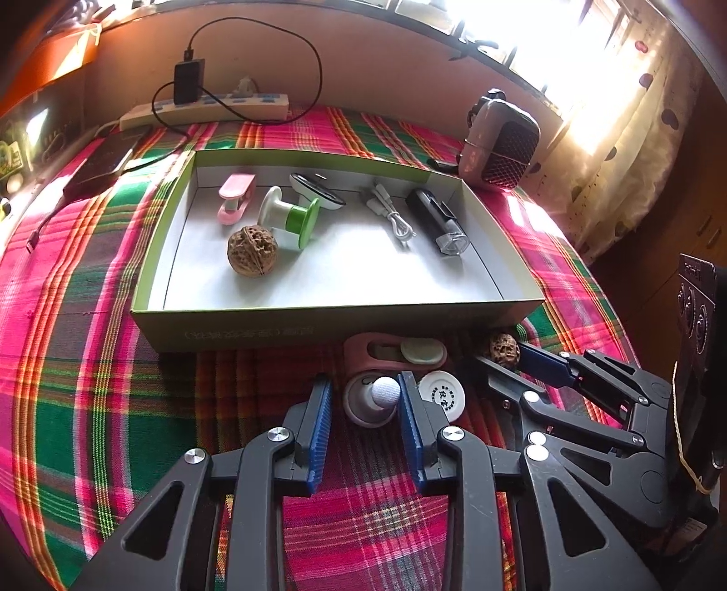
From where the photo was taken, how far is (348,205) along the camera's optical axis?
0.216 meters

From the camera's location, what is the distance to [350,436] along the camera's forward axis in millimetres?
120

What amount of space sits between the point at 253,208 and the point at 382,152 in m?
0.210

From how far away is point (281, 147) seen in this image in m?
0.255

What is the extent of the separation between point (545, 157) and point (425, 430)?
834 millimetres

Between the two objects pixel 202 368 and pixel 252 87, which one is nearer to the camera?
pixel 202 368

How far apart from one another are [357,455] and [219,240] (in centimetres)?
14.9

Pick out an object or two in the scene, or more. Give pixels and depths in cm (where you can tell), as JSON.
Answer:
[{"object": "pink case", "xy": [395, 355], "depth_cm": 12.7}, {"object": "phone", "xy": [105, 159]}, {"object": "walnut", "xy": [252, 250], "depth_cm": 13.5}, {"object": "white bottle cap", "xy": [442, 396], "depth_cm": 12.4}, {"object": "shallow green-rimmed box", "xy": [336, 318], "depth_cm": 12.0}, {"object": "green-and-white spool", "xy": [291, 218], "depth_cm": 15.6}]

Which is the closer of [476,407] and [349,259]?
[476,407]

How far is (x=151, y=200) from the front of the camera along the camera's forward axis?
16.4 cm

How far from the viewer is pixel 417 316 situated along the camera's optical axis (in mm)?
136

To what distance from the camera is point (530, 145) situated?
11.24 inches

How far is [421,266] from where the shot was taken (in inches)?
7.86

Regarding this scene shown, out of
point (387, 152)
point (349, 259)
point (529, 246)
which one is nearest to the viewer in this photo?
point (349, 259)

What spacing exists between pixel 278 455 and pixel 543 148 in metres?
0.857

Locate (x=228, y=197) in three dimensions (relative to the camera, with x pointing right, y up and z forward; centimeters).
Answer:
(-8.3, 6.9, 14.9)

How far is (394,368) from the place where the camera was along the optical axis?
0.124 metres

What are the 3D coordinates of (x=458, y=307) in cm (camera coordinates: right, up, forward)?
(4.9, 0.1, 13.9)
